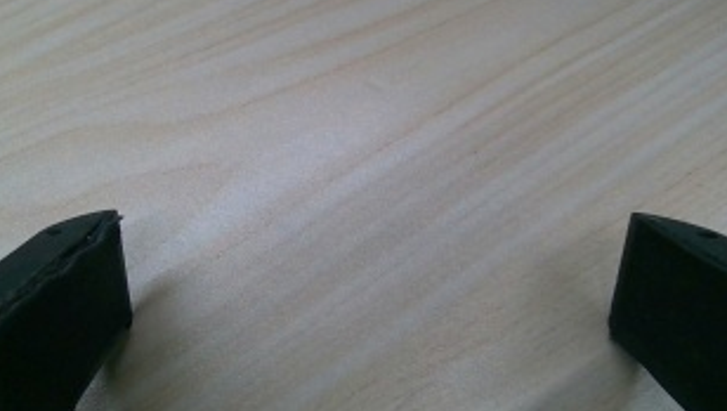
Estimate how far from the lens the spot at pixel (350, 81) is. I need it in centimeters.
It's about 12.2cm away.
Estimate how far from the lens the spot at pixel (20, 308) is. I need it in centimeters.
It's about 5.7cm away.
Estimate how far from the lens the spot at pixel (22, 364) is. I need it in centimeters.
It's about 5.7cm away.
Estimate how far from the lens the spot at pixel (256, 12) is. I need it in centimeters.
It's about 13.0cm away.
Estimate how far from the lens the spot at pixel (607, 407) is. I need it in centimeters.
It's about 9.3cm away.
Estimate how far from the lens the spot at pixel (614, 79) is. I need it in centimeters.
It's about 12.7cm away.
